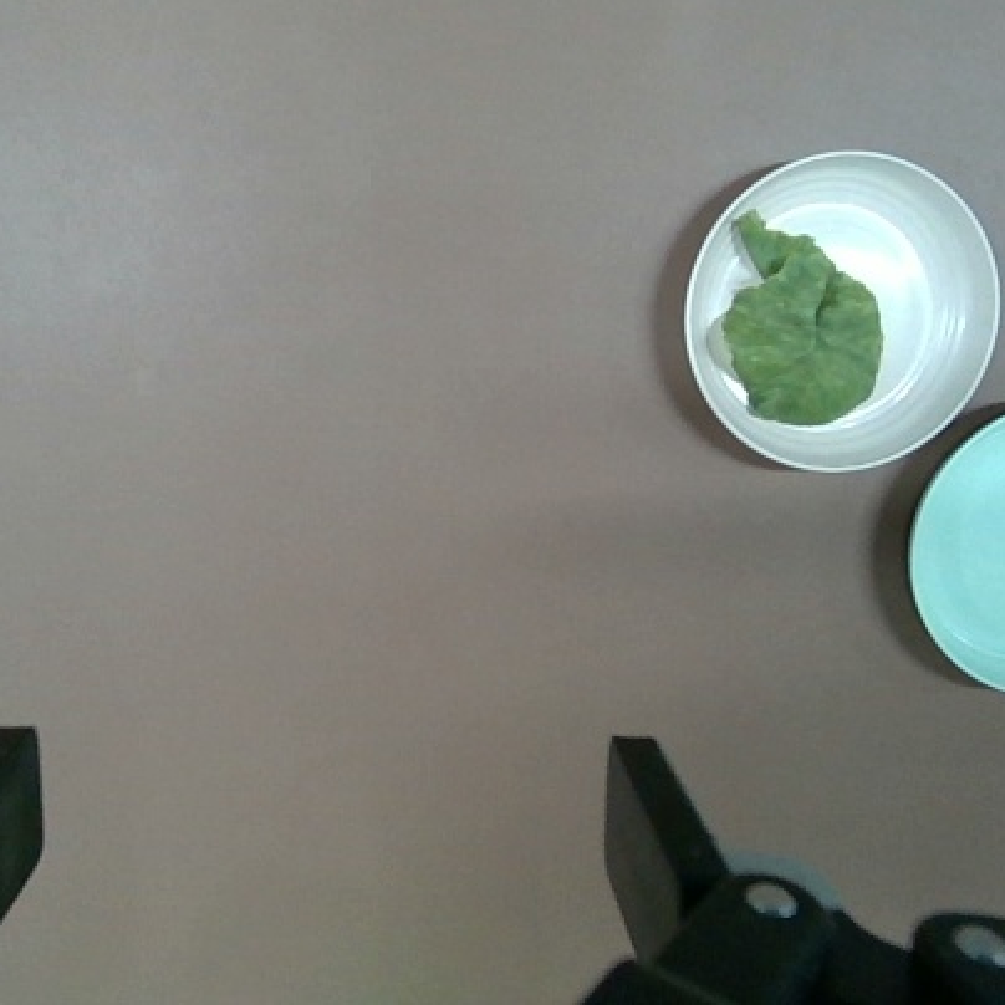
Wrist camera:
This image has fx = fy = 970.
[request] Swinging the camera to the right, is the wrinkly green lettuce lost from view later or earlier than the middle of the current shot?
[reply] later
[request] Pushing the wrinkly green lettuce rightward: does that bring it nearer the image centre?
[reply] no
